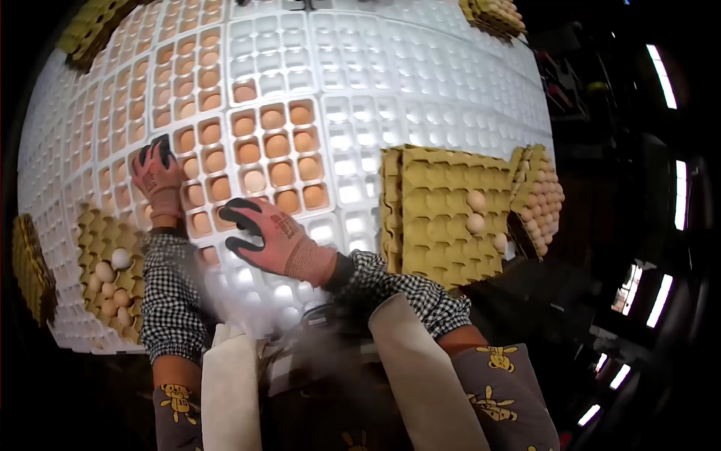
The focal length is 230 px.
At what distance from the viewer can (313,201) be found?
47.1 centimetres

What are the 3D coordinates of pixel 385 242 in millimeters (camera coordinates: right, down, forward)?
(61, 33, 464)

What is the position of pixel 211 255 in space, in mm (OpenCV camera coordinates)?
(-282, 58, 386)

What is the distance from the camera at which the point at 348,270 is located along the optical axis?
1.016 ft

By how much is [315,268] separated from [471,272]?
0.36 metres

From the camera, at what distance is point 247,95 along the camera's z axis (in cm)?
36.0

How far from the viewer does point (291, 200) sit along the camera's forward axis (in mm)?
450

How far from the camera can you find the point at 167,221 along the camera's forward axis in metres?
0.30

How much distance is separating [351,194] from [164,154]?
402 mm

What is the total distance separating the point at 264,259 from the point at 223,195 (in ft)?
0.67

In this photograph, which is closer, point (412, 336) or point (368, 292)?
point (412, 336)

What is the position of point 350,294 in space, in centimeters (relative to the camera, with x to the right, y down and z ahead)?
(-0.6, 8.3, 27.2)

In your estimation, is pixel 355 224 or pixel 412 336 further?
pixel 355 224

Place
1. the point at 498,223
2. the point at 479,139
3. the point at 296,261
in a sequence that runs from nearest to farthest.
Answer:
1. the point at 296,261
2. the point at 498,223
3. the point at 479,139

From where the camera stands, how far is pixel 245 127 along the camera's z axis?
38.7cm

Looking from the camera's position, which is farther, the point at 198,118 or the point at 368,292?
the point at 198,118

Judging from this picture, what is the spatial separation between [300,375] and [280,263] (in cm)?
13.7

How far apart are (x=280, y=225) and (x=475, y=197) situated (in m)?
0.36

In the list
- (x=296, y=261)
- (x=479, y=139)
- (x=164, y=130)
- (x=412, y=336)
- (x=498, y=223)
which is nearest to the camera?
(x=412, y=336)

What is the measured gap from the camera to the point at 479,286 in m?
1.81

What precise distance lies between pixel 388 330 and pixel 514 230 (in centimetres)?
62.1

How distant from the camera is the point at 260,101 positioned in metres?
0.37

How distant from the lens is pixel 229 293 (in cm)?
41.2
